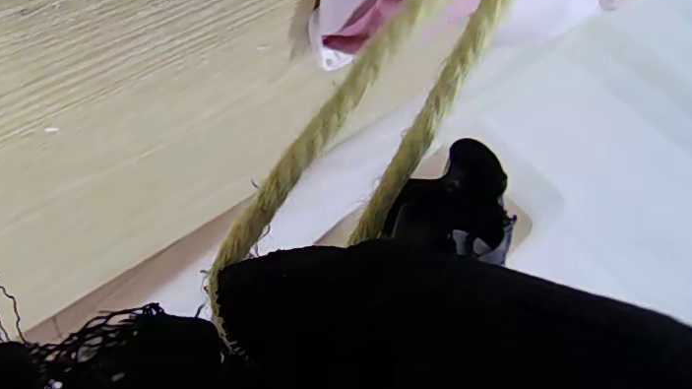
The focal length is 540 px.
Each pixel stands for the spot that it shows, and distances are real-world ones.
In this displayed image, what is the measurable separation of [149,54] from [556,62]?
540mm

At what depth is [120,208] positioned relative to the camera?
12.60 inches

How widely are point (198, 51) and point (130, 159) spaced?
7.5 cm

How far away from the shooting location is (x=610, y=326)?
2.77 inches

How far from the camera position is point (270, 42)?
0.933 feet

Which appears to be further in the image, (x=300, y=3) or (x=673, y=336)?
(x=300, y=3)

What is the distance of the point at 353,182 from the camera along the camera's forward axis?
0.519m

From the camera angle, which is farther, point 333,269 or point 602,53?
point 602,53

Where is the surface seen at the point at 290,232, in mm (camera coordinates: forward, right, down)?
(486, -51, 35)

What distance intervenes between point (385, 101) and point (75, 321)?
1.042 feet

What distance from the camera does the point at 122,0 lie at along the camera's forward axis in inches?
7.37

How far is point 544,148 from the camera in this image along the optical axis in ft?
1.934

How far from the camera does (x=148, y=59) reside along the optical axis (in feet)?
0.735

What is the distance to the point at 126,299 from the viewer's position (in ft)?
1.356

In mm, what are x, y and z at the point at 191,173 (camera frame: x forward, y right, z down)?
(351, -104, -14)

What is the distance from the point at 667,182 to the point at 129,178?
0.532 metres

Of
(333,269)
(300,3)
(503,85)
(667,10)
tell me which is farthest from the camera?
(667,10)

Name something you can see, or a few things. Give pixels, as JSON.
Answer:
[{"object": "cord", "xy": [344, 103]}]
